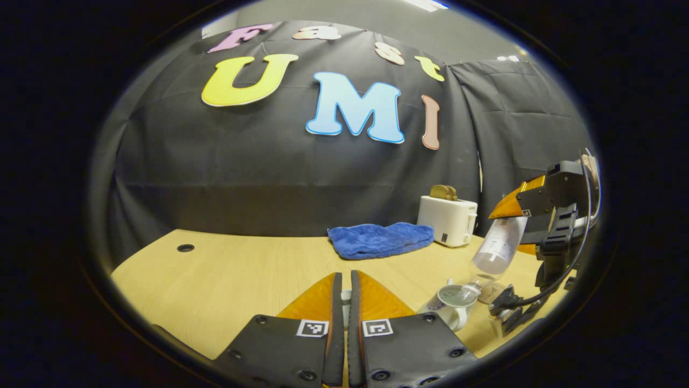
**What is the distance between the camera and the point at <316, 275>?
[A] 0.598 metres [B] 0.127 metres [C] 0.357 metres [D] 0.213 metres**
C

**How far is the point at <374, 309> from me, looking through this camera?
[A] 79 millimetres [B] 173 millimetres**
A

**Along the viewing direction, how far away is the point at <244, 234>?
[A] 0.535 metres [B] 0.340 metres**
A

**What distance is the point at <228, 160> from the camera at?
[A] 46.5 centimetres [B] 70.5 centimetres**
A

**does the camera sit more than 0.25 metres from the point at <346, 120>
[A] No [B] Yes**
B

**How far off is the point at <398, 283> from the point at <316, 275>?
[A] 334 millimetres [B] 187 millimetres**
B

